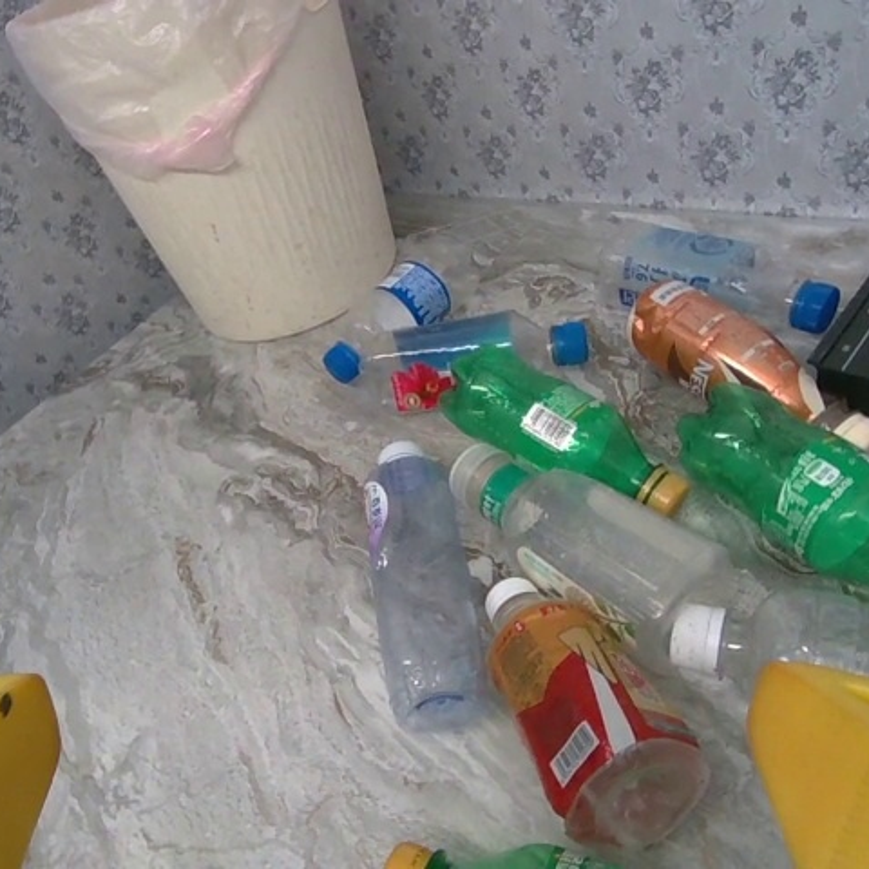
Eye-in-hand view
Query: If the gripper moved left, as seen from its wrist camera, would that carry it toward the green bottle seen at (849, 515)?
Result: no
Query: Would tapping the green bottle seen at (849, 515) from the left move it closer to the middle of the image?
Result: no
